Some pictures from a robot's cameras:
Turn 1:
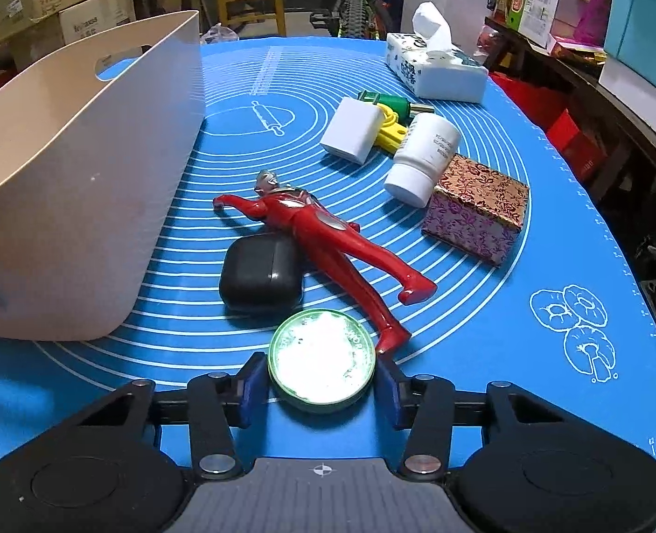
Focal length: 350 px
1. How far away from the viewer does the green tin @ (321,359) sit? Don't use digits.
fifteen centimetres
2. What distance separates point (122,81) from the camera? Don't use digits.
thirteen centimetres
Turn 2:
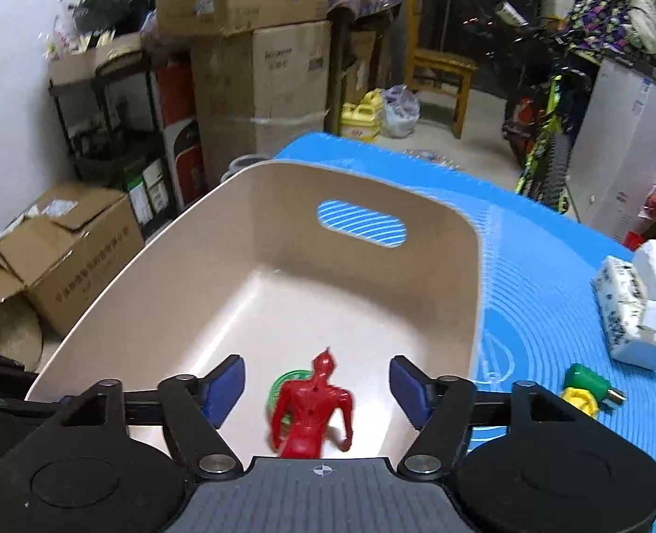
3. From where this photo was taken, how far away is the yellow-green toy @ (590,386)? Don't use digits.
twenty-five centimetres
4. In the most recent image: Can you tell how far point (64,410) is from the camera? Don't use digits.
six centimetres
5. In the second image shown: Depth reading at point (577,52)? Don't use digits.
one hundred twenty-two centimetres
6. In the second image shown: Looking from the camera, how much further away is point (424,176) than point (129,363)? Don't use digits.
thirty-two centimetres
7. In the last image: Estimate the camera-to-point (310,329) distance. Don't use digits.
thirty-two centimetres
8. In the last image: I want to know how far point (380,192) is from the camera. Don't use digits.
twenty-eight centimetres
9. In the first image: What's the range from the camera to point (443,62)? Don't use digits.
thirty-four centimetres
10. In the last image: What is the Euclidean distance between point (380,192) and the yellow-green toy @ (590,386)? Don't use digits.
twenty-eight centimetres
